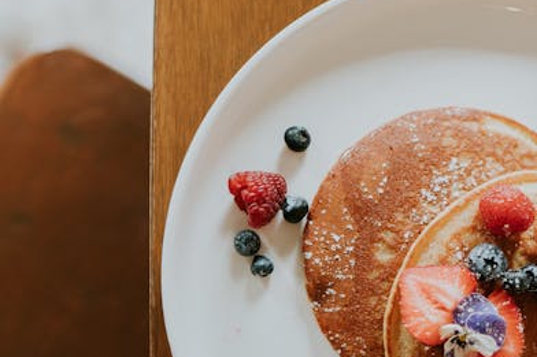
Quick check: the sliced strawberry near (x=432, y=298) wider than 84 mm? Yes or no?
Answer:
no
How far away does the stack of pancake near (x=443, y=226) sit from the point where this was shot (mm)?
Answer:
528 mm
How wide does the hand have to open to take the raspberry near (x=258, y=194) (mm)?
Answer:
24 mm
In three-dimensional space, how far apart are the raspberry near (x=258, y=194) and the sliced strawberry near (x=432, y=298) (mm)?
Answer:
91 mm
